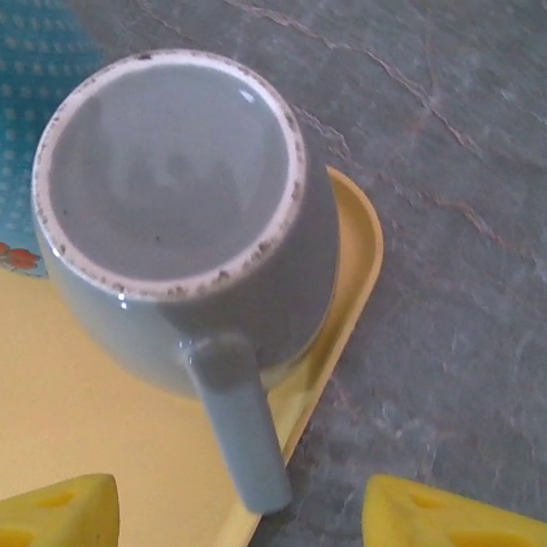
Input: What about the grey mug at <170, 169>, within 26 millimeters of the jaw tips?
Output: no
